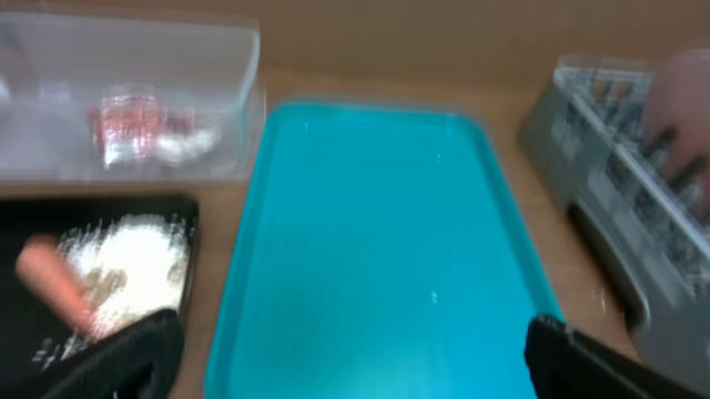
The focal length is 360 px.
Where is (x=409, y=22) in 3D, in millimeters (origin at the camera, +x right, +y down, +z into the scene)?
(84, -275, 556)

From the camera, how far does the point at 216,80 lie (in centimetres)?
50.6

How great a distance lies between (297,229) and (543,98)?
1.232 ft

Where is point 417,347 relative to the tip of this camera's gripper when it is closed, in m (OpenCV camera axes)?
(0.054, 0.092, 0.211)

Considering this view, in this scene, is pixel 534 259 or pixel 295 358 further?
pixel 534 259

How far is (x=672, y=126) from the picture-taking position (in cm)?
40.7

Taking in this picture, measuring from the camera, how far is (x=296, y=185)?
0.419 metres

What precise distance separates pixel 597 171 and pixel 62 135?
0.612 meters

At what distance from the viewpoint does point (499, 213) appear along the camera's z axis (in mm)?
422

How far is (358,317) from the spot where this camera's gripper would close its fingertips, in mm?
233

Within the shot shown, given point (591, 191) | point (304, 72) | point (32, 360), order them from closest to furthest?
1. point (32, 360)
2. point (591, 191)
3. point (304, 72)

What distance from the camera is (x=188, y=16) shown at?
546 mm

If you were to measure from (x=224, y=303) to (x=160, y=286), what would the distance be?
62 mm

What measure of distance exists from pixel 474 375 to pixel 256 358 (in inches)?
7.00

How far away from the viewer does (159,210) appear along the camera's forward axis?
354mm

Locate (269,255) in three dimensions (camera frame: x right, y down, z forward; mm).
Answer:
(-85, 54, 352)

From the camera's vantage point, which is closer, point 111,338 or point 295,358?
point 111,338

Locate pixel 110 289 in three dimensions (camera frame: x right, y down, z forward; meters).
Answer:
(-0.197, 0.072, 0.286)

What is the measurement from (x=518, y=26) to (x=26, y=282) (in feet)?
2.257

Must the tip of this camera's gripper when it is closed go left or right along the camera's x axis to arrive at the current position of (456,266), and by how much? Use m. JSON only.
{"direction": "right", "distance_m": 0.103}

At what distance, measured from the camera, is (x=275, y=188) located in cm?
41.2

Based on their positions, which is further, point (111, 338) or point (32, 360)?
point (32, 360)

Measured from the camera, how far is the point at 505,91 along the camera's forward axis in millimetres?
634

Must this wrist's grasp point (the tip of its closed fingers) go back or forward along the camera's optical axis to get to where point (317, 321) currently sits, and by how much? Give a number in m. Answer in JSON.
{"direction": "forward", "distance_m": 0.216}

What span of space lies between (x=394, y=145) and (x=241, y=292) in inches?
10.88

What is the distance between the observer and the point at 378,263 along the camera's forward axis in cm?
35.9

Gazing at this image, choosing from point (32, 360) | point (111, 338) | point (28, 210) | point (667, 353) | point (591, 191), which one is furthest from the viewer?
point (591, 191)
